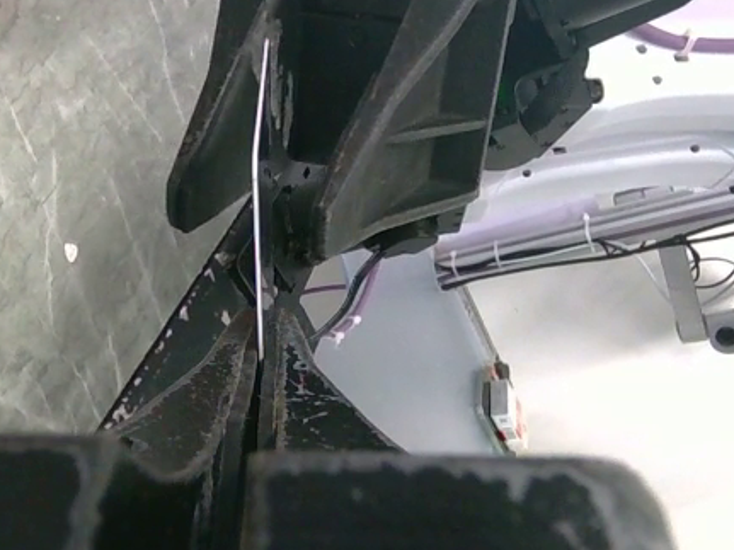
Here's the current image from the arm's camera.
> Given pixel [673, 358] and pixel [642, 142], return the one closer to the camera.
pixel [642, 142]
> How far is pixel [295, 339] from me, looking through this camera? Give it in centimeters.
13.2 cm
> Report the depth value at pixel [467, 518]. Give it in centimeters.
3.3 cm
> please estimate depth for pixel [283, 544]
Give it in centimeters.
3.2 cm
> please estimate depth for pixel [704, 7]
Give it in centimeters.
60.4 cm
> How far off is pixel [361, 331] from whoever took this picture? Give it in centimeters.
63.4 cm
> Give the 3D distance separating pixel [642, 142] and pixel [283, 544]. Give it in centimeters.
43.8 cm
